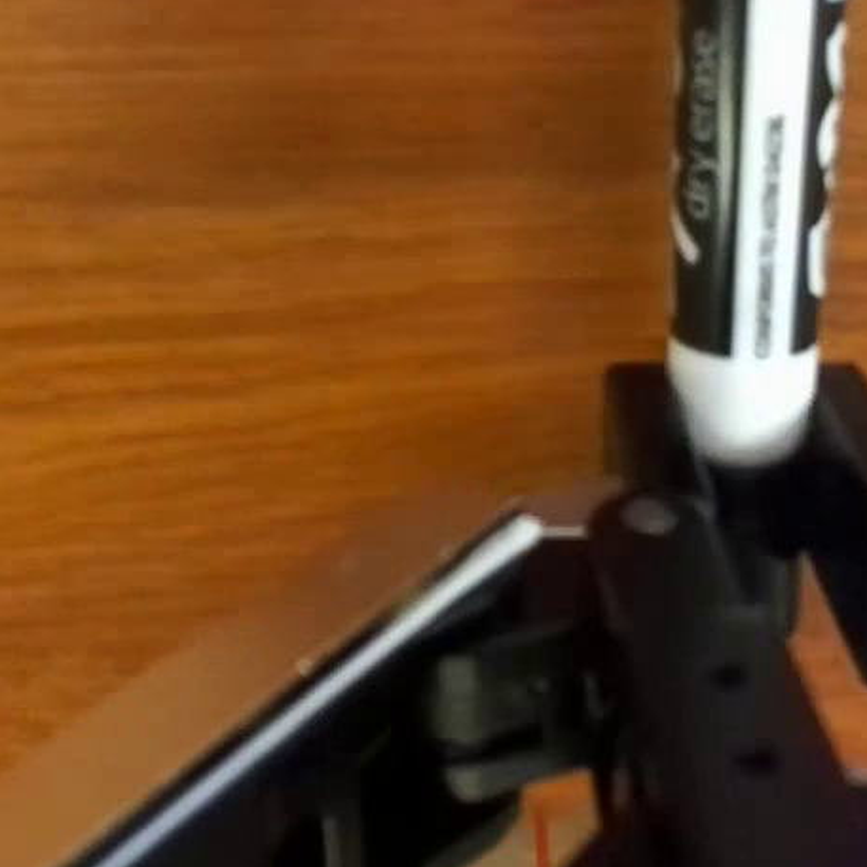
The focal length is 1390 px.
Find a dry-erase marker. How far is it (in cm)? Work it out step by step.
Position in the image: (727, 148)
Edge pixels: (678, 34), (843, 43)
Apparent size = √((843 − 678)² + (43 − 34)²) = 165 px
True size ≈ 1.6 cm
Distance from the camera = focal length × true size / apparent size = 1390 × 1.6 / 165 = 13.5 cm
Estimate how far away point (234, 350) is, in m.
0.197
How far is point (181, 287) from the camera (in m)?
0.193
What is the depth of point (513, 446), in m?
0.204
